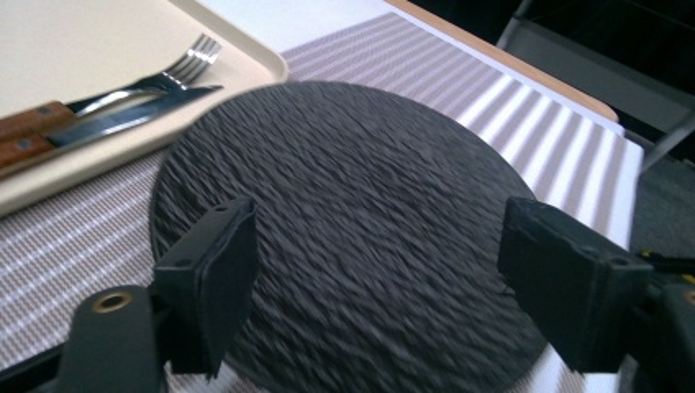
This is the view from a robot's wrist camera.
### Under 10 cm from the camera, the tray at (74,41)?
no

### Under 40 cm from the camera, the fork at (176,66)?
yes

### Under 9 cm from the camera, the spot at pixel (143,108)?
no

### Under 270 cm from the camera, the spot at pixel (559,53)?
yes

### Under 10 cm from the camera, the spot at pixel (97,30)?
no

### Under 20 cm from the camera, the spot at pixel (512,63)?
no

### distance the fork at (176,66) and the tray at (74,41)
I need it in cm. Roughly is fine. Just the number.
7

